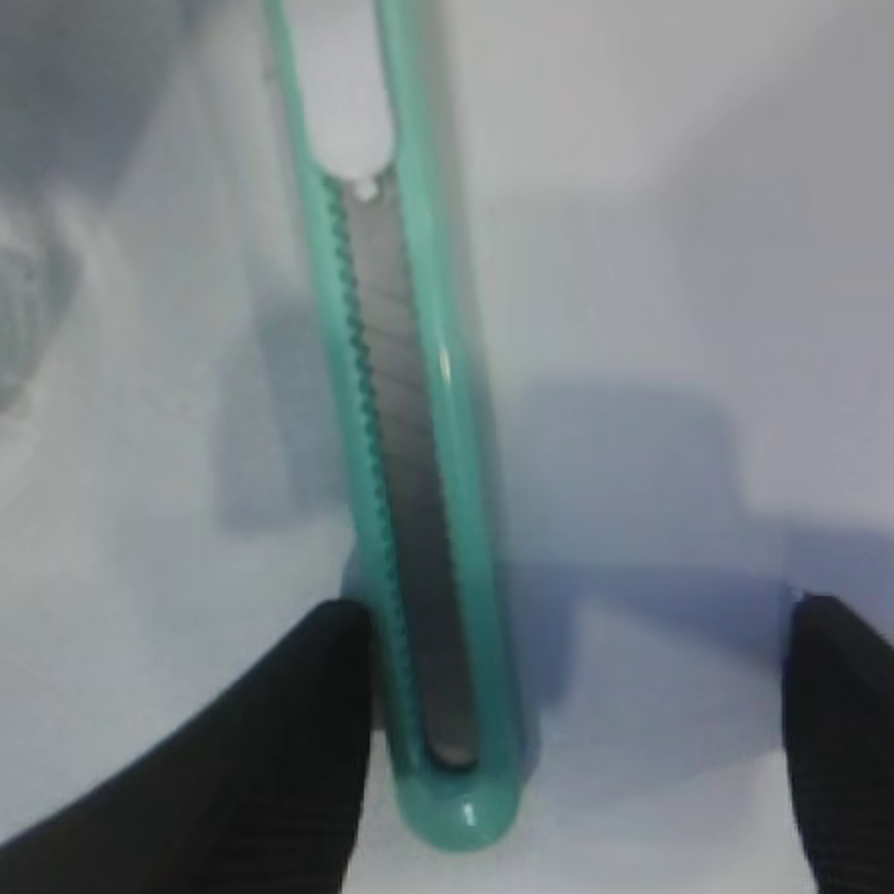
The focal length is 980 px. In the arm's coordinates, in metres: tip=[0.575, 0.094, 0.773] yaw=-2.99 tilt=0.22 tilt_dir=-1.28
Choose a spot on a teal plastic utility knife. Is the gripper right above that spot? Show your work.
Teal plastic utility knife: at (345, 17)
Going straight down, the gripper lands at: (580, 656)
Offset right in the image ≈ -0.026 m
Offset up in the image ≈ 0.076 m
Image right, in the arm's axes = (cos(yaw), sin(yaw)) = (cos(-2.99), sin(-2.99)) = (-0.989, -0.151)
Image up, in the arm's axes = (-sin(yaw), cos(yaw)) = (0.151, -0.989)
Move = offset right × image right + offset up × image up = -0.026 × (-0.989, -0.151) + 0.076 × (0.151, -0.989) = (0.037, -0.071) m
New position = tip + move = (0.575, 0.094) + (0.037, -0.071) = (0.612, 0.023) m
Distance to move = √(0.037² + (-0.071)²) = 0.080 m
Lined up (within 0.02 m)? 0.080 ≥ 0.02, so no
